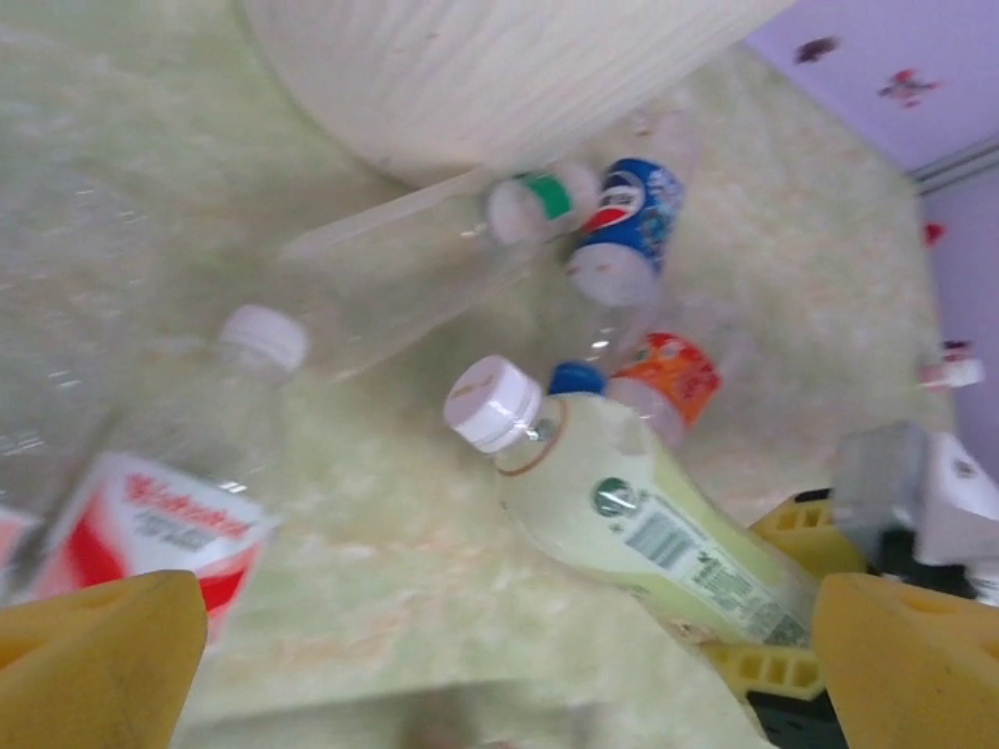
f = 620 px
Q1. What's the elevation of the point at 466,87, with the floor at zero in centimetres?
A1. about 9cm

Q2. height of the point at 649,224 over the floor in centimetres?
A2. about 6cm

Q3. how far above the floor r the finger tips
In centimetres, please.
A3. about 20cm

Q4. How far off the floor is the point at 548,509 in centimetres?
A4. about 12cm

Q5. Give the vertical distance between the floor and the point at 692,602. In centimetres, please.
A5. about 13cm

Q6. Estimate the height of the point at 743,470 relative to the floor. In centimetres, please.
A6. about 0cm

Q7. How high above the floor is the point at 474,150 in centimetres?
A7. about 5cm

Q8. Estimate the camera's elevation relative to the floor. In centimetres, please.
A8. about 28cm

